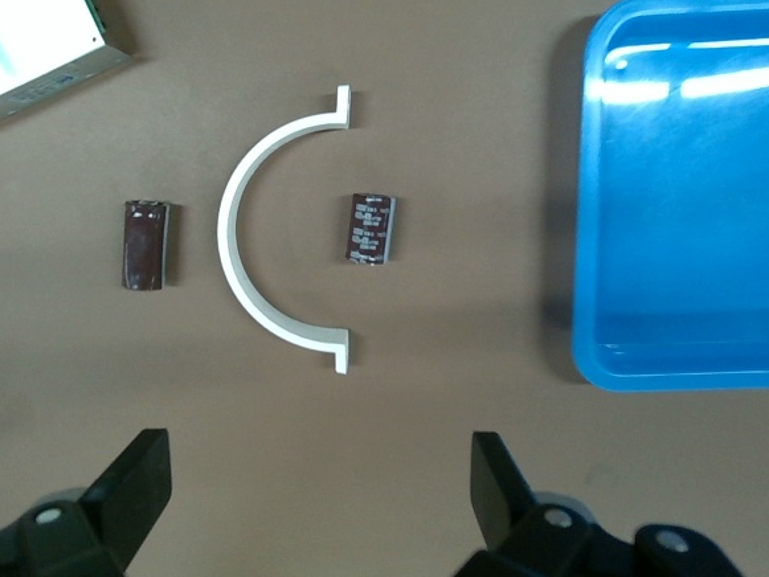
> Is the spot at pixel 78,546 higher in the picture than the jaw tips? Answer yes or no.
No.
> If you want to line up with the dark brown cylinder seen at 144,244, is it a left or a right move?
Hmm, left.
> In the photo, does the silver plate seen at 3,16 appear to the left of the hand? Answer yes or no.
Yes.
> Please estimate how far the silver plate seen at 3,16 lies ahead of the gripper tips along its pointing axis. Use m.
Estimated 0.172 m.
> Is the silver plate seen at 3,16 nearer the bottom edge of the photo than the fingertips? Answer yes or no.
No.
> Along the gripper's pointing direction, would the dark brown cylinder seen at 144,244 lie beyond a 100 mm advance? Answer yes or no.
Yes.
